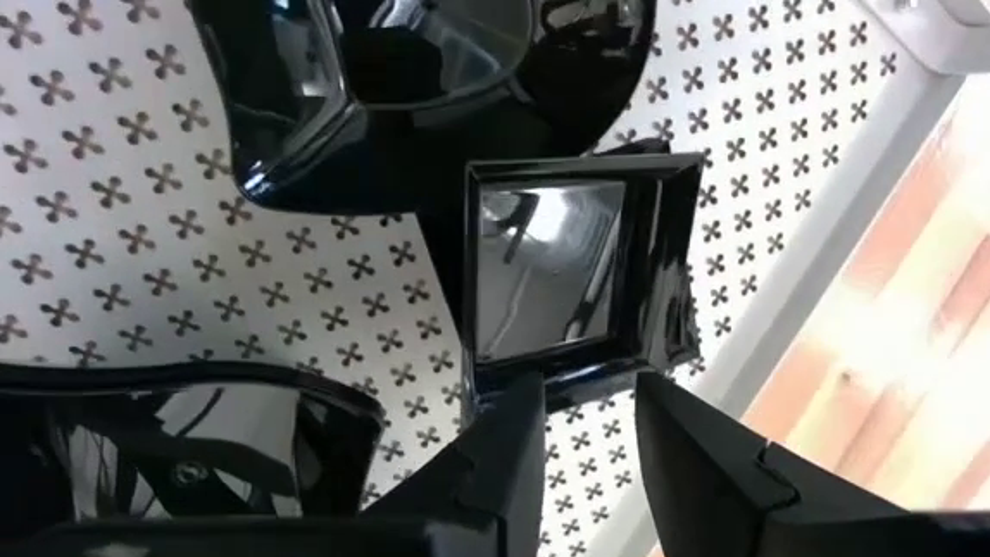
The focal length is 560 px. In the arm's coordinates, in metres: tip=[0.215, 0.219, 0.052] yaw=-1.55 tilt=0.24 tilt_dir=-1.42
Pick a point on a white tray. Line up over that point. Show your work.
White tray: at (811, 128)
Going straight down, the gripper lands at: (549, 322)
Offset right in the image: about 0.089 m
Offset up in the image: about 0.049 m
Image right, in the arm's axes = (cos(yaw), sin(yaw)) = (cos(-1.55), sin(-1.55)) = (0.021, -1.000)
Image up, in the arm's axes = (-sin(yaw), cos(yaw)) = (1.000, 0.021)
Move = offset right * image right + offset up * image up = 0.089 * (0.021, -1.000) + 0.049 * (1.000, 0.021) = (0.051, -0.088) m
Target = tip + move = (0.215, 0.219) + (0.051, -0.088) = (0.266, 0.131) m
Distance to move = sqrt(0.051^2 + (-0.088)^2) = 0.102 m
Lined up already (within 0.02 m)? 0.102 >= 0.02, so no
